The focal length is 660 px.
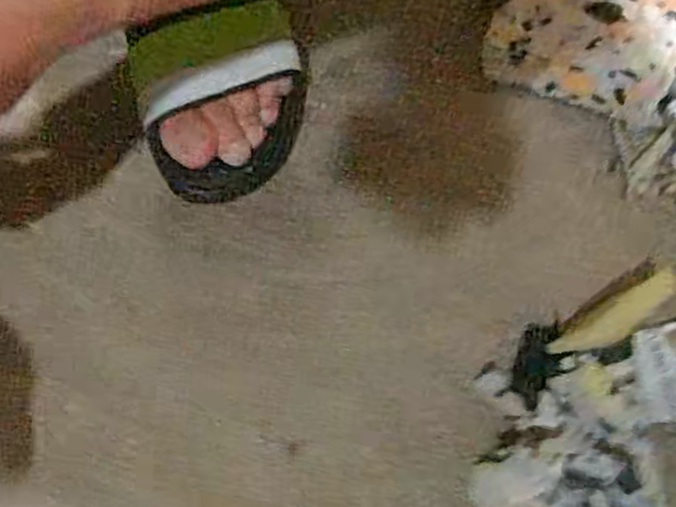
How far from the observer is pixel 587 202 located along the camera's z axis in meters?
0.46

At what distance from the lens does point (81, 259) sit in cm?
39.2

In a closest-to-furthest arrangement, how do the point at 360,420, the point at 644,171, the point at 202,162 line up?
the point at 360,420
the point at 202,162
the point at 644,171

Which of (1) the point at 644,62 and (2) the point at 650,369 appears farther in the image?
(1) the point at 644,62

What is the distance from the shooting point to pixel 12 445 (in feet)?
1.06

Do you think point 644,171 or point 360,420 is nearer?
point 360,420

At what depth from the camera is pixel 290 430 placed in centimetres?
35.7

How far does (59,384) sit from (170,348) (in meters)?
0.07

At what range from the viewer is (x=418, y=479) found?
13.55 inches

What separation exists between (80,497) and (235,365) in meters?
0.11

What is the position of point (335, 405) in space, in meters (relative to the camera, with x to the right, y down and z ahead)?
(-0.002, 0.087, 0.369)

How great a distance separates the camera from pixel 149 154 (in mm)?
418

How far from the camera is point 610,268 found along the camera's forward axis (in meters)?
0.42

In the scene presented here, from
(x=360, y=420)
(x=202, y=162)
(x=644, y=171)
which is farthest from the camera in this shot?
(x=644, y=171)

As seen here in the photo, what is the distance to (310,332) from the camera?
0.39m

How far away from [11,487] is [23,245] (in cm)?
15.2

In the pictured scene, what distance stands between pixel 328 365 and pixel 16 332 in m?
0.18

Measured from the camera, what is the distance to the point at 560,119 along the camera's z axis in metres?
0.48

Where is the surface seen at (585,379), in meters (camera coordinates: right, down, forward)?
(0.129, 0.070, 0.373)

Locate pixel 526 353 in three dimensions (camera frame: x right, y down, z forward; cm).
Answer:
(10.2, 5.9, 38.9)

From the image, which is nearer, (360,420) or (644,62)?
(360,420)

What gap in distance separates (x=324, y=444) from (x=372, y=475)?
0.100ft
